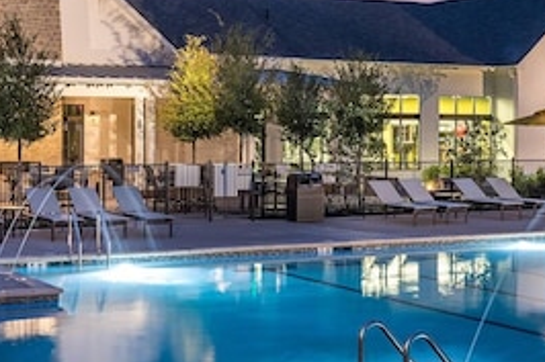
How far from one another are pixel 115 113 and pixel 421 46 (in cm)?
1073

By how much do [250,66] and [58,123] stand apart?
5390 mm

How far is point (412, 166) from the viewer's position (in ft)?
107

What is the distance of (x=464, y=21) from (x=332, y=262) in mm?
22959

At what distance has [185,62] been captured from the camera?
2653 cm

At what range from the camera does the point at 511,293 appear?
1529 centimetres

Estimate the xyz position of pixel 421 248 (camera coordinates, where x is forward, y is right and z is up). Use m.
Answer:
(19.60, 2.61, -1.19)

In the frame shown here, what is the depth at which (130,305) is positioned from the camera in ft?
44.5

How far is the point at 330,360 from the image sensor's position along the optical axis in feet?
36.6

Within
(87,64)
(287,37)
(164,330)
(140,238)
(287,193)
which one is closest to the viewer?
(164,330)

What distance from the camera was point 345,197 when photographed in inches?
1027

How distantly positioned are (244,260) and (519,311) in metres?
5.21

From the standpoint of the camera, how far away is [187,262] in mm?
17296

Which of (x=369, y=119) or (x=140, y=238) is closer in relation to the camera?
(x=140, y=238)

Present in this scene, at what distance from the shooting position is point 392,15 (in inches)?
1503

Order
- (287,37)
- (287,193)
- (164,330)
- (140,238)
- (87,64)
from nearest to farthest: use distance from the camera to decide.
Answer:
(164,330) → (140,238) → (287,193) → (87,64) → (287,37)

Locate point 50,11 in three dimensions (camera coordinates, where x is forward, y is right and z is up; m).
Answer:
(27.56, -5.67, 4.35)

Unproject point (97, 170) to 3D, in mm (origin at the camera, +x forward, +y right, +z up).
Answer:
(26749, -4322, 254)

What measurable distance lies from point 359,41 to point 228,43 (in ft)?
32.7

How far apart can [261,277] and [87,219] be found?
538 centimetres

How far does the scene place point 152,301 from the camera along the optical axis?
13.9 m

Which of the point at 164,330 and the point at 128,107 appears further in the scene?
the point at 128,107

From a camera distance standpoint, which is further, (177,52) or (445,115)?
(445,115)
